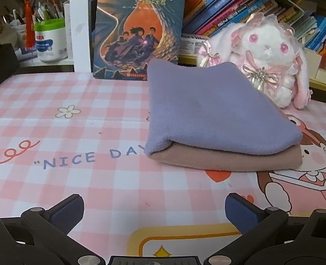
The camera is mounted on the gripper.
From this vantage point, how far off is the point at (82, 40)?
The depth of the point at (82, 40) is 405 millimetres.
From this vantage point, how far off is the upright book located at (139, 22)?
The depth of the upright book located at (139, 22) is 372 millimetres.
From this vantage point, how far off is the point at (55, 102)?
The depth of the point at (55, 102) is 347 millimetres.
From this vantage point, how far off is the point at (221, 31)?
The depth of the point at (221, 31) is 421 millimetres.
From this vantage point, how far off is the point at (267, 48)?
The depth of the point at (267, 48) is 361 millimetres.
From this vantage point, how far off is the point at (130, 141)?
The depth of the point at (130, 141) is 285 millimetres.
